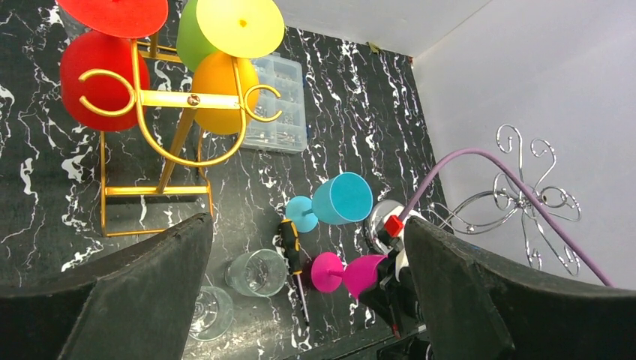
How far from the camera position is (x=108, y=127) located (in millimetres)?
349

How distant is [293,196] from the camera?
659mm

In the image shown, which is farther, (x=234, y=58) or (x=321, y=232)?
(x=321, y=232)

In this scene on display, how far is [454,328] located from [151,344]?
90 mm

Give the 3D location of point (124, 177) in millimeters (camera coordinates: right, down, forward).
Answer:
(-296, -9, 509)

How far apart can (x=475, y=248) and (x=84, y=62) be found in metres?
0.338

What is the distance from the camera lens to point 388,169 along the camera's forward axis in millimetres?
819

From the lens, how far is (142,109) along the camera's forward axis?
0.756 ft

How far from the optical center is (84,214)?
0.470 metres

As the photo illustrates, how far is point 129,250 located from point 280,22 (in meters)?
0.257

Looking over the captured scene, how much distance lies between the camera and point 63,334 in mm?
61

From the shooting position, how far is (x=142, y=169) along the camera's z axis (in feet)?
1.724

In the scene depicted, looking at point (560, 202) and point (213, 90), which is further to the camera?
point (560, 202)

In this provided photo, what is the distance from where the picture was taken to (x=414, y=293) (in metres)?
0.372

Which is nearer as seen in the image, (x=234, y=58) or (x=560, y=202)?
(x=234, y=58)

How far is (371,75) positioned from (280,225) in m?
0.509

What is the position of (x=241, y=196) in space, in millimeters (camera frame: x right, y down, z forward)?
(-132, 25, 602)
